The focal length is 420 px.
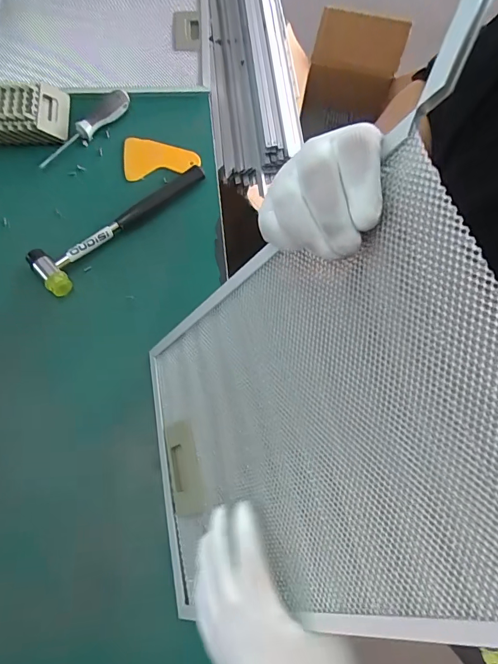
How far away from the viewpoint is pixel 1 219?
20.00 inches

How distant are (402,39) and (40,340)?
46.34 inches

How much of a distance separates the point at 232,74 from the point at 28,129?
2.049 ft

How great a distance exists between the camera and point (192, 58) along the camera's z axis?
2.325 ft

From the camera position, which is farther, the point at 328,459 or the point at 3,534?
the point at 3,534

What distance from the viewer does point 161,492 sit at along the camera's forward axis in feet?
1.382

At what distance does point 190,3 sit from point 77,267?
56.9 centimetres

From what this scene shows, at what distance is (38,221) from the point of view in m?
0.511

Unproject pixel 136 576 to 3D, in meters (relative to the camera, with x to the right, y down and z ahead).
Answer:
(-0.108, 0.232, 0.391)

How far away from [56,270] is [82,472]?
0.743 ft

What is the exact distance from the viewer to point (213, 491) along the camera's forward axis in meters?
0.355

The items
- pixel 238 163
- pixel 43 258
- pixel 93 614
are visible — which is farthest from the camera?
pixel 238 163

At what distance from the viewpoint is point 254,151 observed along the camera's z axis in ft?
4.321

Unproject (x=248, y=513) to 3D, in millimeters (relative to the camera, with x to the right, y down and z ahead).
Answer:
(-1, 138, 318)

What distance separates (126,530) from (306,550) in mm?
207

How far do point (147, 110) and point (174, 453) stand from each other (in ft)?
1.572

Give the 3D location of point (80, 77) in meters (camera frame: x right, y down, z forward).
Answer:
(-0.351, -0.528, 0.847)

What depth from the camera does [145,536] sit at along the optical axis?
407mm

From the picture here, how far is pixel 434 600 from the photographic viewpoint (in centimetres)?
22.7

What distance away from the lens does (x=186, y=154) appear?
0.563 m

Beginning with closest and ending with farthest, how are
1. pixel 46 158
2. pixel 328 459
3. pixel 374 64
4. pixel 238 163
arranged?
1. pixel 328 459
2. pixel 46 158
3. pixel 374 64
4. pixel 238 163

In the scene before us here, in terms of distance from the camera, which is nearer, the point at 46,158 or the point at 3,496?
the point at 3,496

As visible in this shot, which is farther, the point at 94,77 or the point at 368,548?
the point at 94,77
